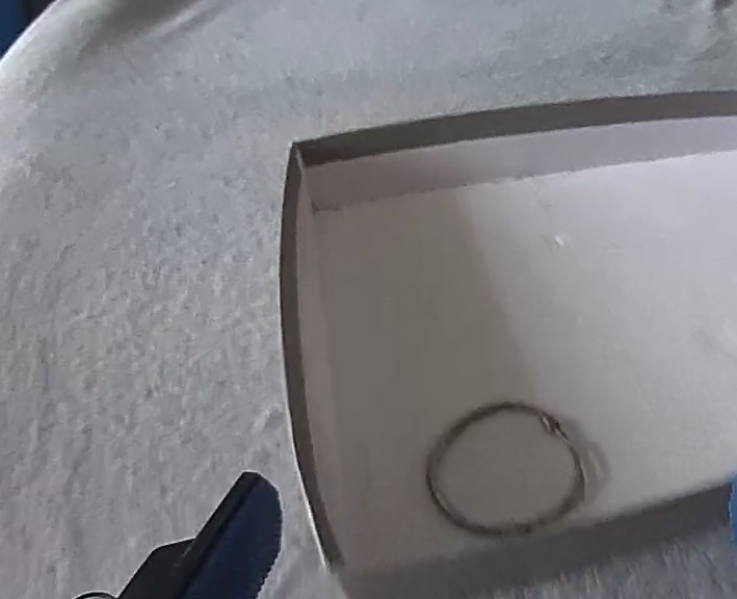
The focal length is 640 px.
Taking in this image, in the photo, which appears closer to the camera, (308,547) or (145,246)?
(308,547)

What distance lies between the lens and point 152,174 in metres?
0.33

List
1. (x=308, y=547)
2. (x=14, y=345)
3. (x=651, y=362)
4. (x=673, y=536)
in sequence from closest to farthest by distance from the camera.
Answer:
(x=673, y=536)
(x=308, y=547)
(x=651, y=362)
(x=14, y=345)

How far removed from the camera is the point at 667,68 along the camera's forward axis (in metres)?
0.38

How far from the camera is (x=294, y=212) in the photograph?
9.68 inches

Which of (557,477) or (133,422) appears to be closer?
(557,477)

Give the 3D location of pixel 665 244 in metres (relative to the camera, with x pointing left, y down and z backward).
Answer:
(-0.125, -0.024, -0.250)

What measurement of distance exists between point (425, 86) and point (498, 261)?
0.17 metres

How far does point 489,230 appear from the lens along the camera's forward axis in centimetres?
26.8

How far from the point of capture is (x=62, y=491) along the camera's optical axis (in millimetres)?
198

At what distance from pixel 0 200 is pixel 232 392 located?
0.21 m

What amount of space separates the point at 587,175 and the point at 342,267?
126mm

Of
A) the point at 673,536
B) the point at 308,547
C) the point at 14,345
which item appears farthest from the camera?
the point at 14,345

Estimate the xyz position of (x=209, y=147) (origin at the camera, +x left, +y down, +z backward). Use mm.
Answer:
(92, -84, -346)

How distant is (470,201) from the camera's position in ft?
0.93

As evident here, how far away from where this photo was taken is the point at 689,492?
0.13 meters

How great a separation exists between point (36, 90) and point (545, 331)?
403 millimetres

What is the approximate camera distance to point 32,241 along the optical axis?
29.4cm

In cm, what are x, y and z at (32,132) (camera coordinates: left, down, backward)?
(23.0, -10.8, -37.7)

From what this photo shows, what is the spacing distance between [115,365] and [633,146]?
0.25 m

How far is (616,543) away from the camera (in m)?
0.15

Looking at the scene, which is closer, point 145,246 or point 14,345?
point 14,345

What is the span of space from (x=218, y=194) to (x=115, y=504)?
0.17 meters
